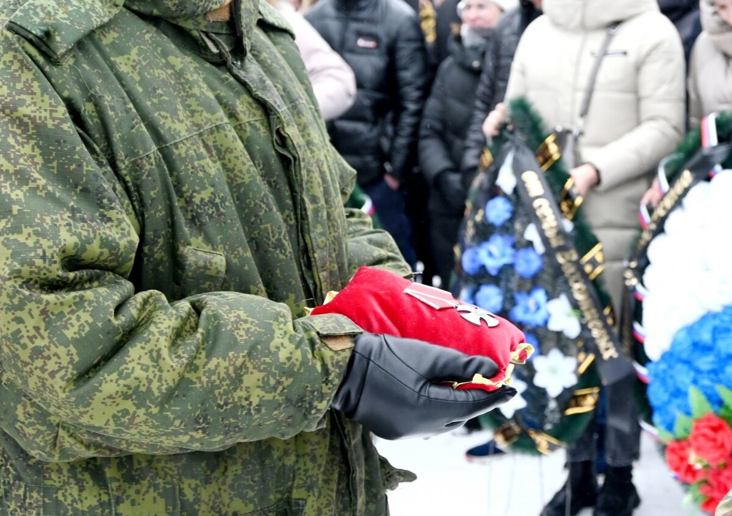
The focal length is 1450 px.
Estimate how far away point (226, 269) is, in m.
1.852
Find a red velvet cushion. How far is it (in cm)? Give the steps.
Position in the image: (429, 319)
Endpoints: (344, 289), (526, 357)
Size in pixels = sqrt((526 - 344)^2 + (357 - 289)^2) = 194 px
Actual size: about 25.0 cm
Depth = focal length * actual size / size in pixels = 1450 * 25.0 / 194 = 186.9 cm
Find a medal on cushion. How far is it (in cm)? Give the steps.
Position in the image: (450, 303)
Endpoints: (407, 286), (498, 323)
Size in pixels = sqrt((498 - 407)^2 + (323 - 286)^2) = 98 px
Actual size: about 12.8 cm
Depth = focal length * actual size / size in pixels = 1450 * 12.8 / 98 = 189.4 cm
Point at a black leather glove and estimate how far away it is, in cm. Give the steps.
Position in the image: (413, 387)
Endpoints: (341, 383), (515, 393)
Size in pixels = sqrt((515 - 341)^2 + (393 - 383)^2) = 174 px
Actual size: about 21.7 cm
Depth = focal length * actual size / size in pixels = 1450 * 21.7 / 174 = 180.8 cm
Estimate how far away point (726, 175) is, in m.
2.837
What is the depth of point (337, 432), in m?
1.949
